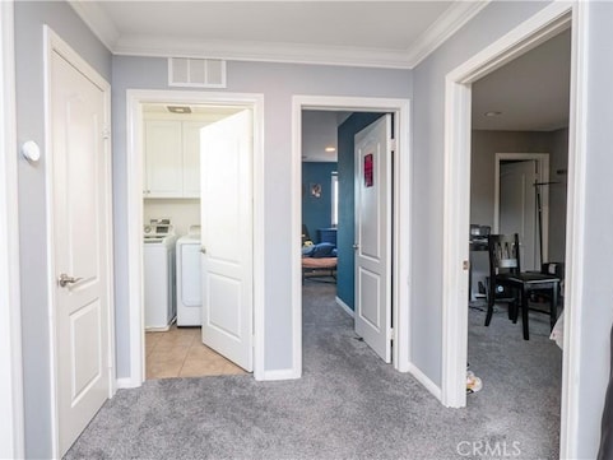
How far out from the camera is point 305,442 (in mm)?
1923

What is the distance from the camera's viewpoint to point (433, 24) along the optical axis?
2.27 metres

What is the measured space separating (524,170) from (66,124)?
5.75 metres

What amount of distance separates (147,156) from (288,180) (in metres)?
2.19

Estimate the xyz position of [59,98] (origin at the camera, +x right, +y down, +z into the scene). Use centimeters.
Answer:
(-122, -65, 168)

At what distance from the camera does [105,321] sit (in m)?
2.21

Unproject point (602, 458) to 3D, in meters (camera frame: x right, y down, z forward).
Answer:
(1.04, 0.80, 1.32)

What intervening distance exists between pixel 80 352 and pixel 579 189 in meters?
2.49

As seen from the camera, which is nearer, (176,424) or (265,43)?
(176,424)

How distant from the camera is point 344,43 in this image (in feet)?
8.19

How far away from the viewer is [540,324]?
4037mm

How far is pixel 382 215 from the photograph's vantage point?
9.63 ft

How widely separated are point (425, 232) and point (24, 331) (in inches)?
92.4

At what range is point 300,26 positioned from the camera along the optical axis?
223 cm

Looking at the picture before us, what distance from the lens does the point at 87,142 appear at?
1974 millimetres

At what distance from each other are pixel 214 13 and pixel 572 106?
1859 mm

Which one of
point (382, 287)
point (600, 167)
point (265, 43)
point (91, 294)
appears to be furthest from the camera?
point (382, 287)

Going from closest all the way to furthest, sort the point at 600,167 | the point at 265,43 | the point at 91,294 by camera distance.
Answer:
1. the point at 600,167
2. the point at 91,294
3. the point at 265,43

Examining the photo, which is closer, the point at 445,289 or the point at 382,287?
the point at 445,289

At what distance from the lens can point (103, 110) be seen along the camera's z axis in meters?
2.20

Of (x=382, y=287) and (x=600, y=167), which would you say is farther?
(x=382, y=287)

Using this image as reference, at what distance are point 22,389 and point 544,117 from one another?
218 inches

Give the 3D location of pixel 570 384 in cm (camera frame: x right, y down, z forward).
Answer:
(104, 61, 148)
